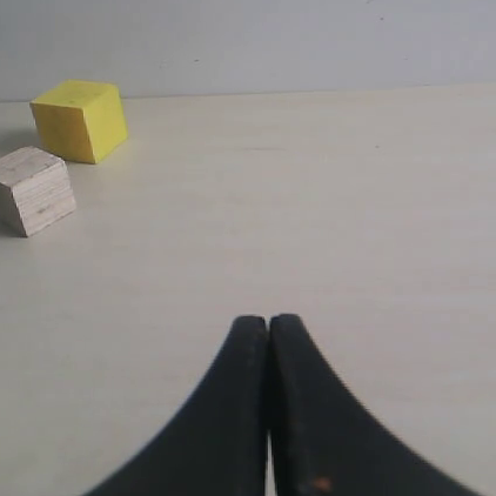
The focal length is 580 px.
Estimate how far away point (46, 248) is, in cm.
46.0
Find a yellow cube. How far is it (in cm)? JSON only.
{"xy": [80, 120], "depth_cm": 54.5}
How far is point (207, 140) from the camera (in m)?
0.598
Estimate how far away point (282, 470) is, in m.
0.093
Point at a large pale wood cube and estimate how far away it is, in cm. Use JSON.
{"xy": [25, 185], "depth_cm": 45.6}
